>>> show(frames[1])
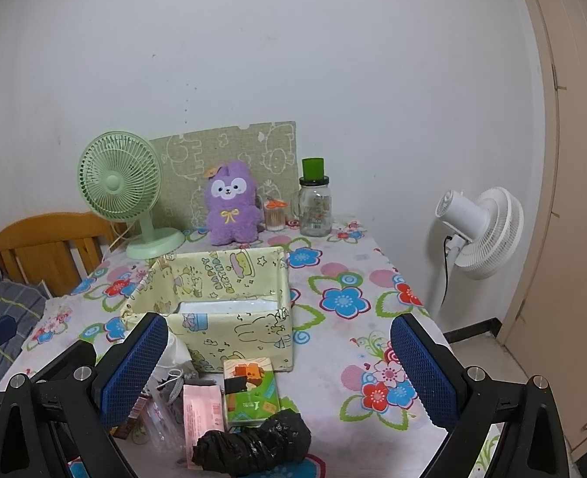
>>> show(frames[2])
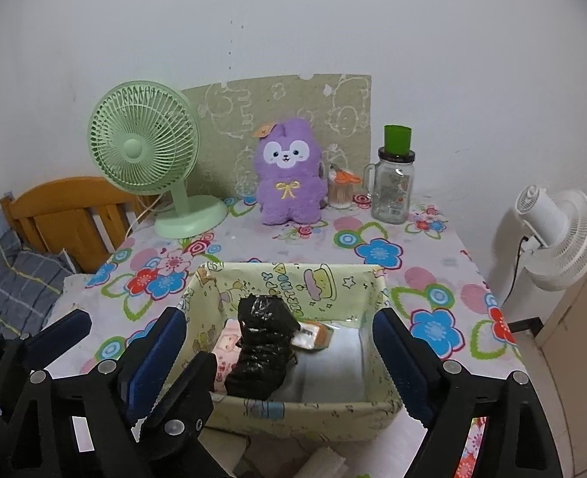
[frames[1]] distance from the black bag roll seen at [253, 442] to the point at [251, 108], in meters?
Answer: 0.711 m.
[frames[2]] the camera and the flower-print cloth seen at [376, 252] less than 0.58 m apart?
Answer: Yes.
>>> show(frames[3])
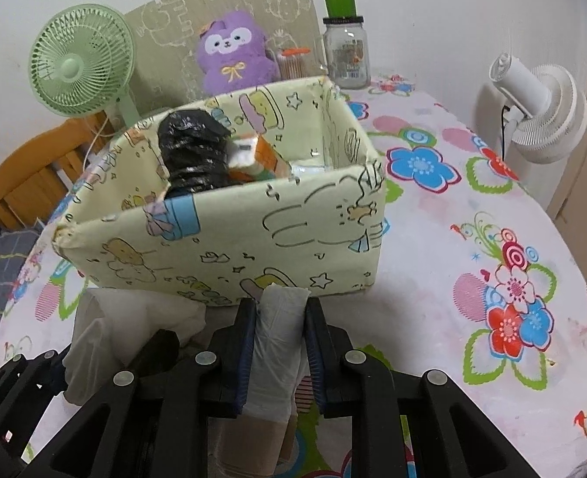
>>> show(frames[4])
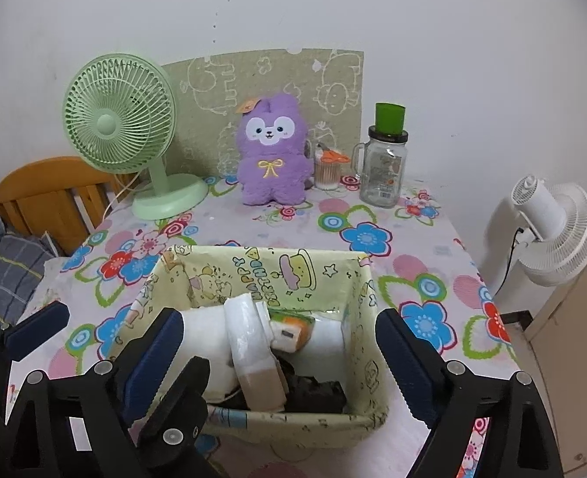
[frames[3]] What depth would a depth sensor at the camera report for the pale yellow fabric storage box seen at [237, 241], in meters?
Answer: 0.125 m.
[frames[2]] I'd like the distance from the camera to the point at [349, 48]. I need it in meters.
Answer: 0.450 m.
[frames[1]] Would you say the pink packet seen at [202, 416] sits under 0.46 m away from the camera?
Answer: Yes.
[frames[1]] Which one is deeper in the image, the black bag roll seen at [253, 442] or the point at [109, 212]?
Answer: The point at [109, 212].
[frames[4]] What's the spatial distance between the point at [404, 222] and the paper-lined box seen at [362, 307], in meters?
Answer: 0.290 m.
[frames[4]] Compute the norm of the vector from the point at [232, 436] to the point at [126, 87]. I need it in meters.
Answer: 0.454 m.
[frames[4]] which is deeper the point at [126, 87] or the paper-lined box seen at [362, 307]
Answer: The point at [126, 87].
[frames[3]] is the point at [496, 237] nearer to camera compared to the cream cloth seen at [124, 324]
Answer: No.
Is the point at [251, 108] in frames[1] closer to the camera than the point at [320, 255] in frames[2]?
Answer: No.
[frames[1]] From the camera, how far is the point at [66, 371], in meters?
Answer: 0.084 m.
